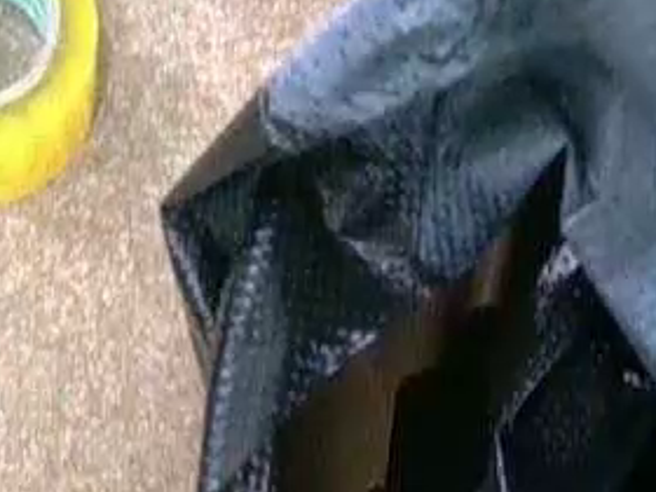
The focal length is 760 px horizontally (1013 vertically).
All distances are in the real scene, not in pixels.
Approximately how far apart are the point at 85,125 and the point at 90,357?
9.5 cm

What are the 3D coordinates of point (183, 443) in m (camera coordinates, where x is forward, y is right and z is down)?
(0.404, -0.073, 0.078)

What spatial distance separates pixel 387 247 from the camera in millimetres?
109

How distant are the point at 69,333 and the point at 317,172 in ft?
1.065

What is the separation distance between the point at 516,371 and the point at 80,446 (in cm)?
32.7

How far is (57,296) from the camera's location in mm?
413

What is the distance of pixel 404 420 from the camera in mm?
114

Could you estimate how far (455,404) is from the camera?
0.112 m

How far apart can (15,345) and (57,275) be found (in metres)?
0.034

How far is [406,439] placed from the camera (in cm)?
11.3

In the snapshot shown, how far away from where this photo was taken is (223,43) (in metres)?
0.487

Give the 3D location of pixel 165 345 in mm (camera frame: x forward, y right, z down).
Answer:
(418, -84, 40)

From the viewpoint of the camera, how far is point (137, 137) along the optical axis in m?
0.452

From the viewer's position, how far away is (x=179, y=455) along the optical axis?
40.1 centimetres

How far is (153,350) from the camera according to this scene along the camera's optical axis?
0.416 m

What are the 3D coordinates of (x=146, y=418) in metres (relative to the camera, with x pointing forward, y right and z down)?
(0.404, -0.091, 0.067)
